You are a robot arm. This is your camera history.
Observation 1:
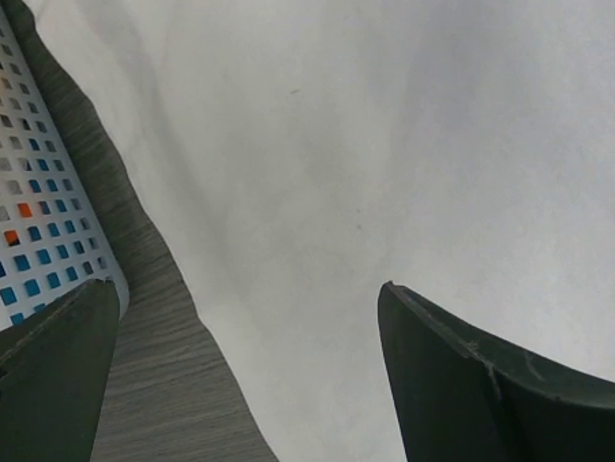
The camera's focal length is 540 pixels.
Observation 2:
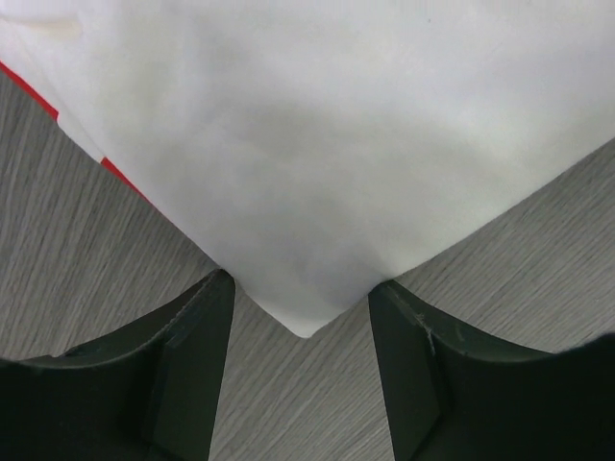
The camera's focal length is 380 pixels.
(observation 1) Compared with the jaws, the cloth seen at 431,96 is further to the right in the image.
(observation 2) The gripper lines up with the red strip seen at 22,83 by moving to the left.
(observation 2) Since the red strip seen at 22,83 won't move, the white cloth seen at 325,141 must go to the left in the image to meet it.
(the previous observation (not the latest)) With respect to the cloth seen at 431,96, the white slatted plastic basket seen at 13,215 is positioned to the left in the frame.
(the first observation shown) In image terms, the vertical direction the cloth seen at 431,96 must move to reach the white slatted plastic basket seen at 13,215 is down.
